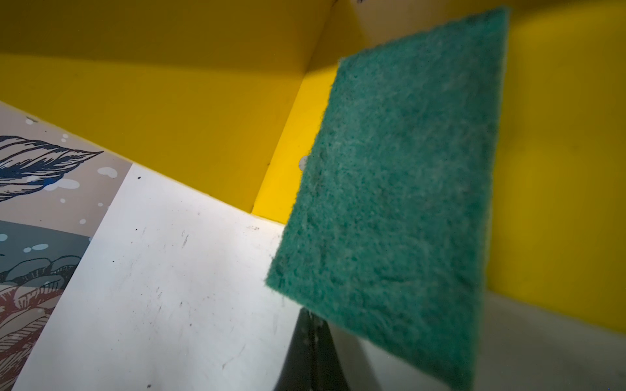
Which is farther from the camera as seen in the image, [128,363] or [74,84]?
[128,363]

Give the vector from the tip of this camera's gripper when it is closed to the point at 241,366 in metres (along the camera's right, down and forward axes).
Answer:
(-0.038, 0.037, 0.023)

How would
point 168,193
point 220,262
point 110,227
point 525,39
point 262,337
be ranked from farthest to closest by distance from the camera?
point 110,227
point 168,193
point 220,262
point 262,337
point 525,39

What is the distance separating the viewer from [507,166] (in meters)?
0.076

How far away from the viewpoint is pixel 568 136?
0.229ft

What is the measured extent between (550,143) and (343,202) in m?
0.069

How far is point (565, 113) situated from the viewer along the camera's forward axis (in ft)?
0.237

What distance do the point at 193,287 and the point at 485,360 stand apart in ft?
0.570

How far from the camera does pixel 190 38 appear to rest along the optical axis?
0.346 feet

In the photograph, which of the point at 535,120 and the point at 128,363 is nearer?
the point at 535,120

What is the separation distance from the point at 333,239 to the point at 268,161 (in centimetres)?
8.5

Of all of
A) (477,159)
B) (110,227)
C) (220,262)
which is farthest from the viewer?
(110,227)

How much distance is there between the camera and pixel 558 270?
62mm

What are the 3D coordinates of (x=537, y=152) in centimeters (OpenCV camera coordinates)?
(7.5, -1.3, 7.3)

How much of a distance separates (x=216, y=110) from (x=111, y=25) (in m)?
0.047

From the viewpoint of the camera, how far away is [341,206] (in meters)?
0.084

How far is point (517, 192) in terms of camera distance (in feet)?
0.236

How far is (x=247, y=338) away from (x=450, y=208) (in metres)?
0.120

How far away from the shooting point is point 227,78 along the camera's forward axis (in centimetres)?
12.2

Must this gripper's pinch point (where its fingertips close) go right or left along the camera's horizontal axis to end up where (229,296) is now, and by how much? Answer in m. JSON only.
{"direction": "left", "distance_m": 0.054}

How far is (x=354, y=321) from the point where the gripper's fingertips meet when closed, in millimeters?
34

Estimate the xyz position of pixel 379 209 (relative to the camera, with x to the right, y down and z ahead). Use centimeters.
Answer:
(2.3, 0.5, 7.6)

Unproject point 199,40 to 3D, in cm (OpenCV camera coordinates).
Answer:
(-5.5, -7.0, 10.8)

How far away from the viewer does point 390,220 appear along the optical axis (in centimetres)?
7.2

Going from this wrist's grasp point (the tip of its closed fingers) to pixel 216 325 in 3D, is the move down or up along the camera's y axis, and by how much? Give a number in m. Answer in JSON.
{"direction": "down", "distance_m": 0.028}

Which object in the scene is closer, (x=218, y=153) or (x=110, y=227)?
(x=218, y=153)
